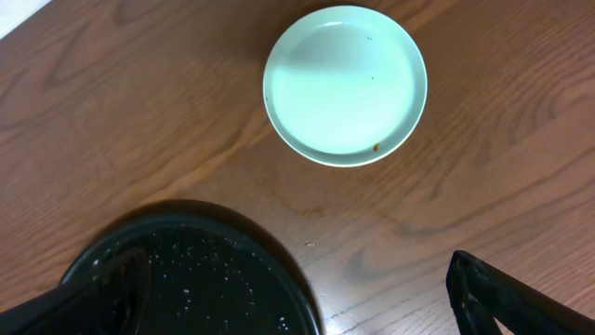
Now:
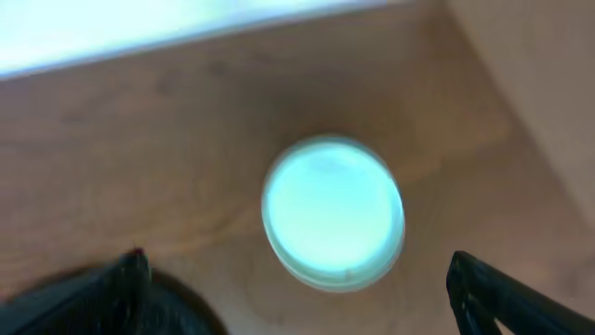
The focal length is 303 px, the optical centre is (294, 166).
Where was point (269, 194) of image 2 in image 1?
[268, 91]
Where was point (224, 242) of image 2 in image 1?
[240, 155]
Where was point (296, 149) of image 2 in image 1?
[283, 32]
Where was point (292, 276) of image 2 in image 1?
[319, 168]
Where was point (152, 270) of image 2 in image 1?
[182, 202]
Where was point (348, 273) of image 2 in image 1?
[377, 146]
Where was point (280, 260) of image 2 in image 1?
[301, 155]
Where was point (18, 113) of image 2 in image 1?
[0, 97]
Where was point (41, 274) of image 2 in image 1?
[91, 232]
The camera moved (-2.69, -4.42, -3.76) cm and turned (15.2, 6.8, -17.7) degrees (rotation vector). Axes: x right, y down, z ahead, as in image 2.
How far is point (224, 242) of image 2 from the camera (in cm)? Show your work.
Same point in image 1: (240, 155)
Lens distortion: small
Without the rotation = (240, 155) rotated by (-15.2, -6.8, 17.7) degrees = (194, 214)
Disparity in x = 194 − 224 = -30 px
Pixels from centre = 194 − 294 = -100 px
Depth = (focal length × move right − pixels from centre × move ahead) / disparity = (303 × (-2.69) − (-100) × (-3.76)) / (-30) = (-815.07 − 376) / (-30) = -1191.07 / (-30) = 39.7 cm
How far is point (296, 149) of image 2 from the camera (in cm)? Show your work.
Same point in image 1: (283, 32)
Lens distortion: small
Without the rotation = (283, 32) rotated by (-15.2, -6.8, 17.7) degrees = (276, 116)
Disparity in y = 116 − 149 = -33 px
Pixels from centre = 116 − 166 = -50 px
Depth = (focal length × move down − pixels from centre × move ahead) / disparity = (303 × (-4.42) − (-50) × (-3.76)) / (-33) = (-1339.26 − 188) / (-33) = -1527.26 / (-33) = 46.3 cm
